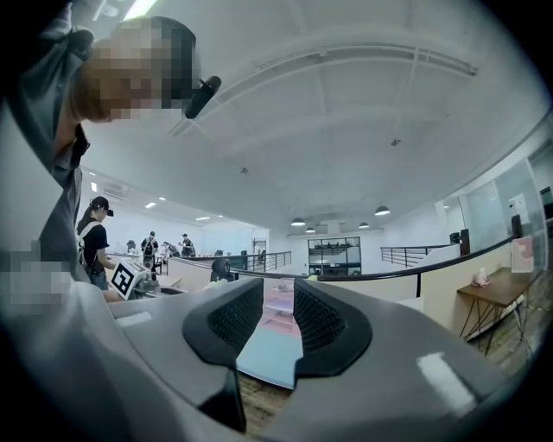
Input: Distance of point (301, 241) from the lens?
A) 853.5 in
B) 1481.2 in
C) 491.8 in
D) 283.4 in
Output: D) 283.4 in
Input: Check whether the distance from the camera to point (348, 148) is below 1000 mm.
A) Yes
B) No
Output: B) No
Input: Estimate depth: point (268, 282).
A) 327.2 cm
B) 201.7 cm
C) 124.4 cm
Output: C) 124.4 cm
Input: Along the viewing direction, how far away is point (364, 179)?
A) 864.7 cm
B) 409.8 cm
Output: B) 409.8 cm
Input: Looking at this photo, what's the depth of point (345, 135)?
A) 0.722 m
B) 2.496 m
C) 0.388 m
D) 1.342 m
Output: B) 2.496 m
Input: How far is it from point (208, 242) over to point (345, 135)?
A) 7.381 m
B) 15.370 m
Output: A) 7.381 m
